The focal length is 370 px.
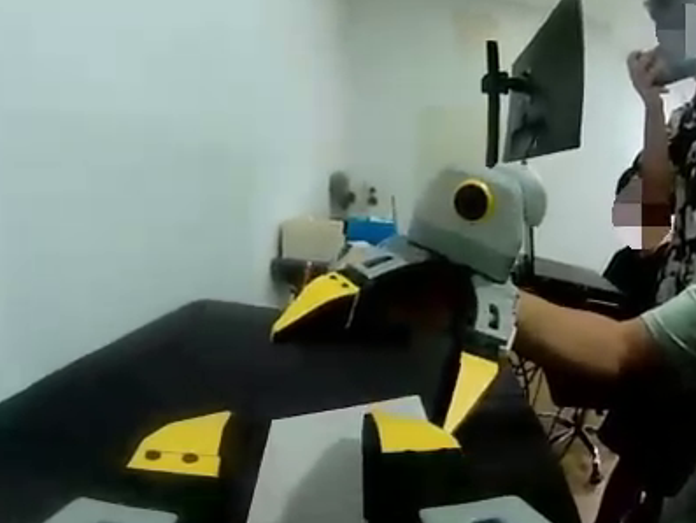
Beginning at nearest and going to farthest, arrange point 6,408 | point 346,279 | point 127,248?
point 346,279 → point 6,408 → point 127,248

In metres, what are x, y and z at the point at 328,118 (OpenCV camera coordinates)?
(-0.090, -0.778, 1.937)

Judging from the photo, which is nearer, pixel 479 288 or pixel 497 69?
pixel 479 288

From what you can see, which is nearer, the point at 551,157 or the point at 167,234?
the point at 167,234

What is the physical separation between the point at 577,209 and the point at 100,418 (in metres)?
2.753

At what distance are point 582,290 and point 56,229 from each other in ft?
3.220

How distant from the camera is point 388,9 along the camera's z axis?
2.131m

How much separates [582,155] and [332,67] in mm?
1794

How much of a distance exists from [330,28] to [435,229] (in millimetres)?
2079

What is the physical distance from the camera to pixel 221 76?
82.4 cm

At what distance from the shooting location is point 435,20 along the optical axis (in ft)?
6.926

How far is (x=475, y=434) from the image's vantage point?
416 millimetres

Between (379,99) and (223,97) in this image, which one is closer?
(223,97)

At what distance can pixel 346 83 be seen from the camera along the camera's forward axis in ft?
7.499

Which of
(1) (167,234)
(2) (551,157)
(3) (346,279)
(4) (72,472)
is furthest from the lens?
(2) (551,157)

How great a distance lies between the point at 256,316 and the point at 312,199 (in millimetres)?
1132

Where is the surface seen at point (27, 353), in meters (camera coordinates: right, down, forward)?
(-0.430, 0.133, 0.359)

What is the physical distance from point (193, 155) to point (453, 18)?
222.4cm

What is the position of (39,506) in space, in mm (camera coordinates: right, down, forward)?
(-261, 227, 191)

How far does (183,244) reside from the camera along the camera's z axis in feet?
2.487

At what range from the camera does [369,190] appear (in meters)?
2.392

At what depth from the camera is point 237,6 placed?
32.91 inches

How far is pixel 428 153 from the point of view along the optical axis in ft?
7.603
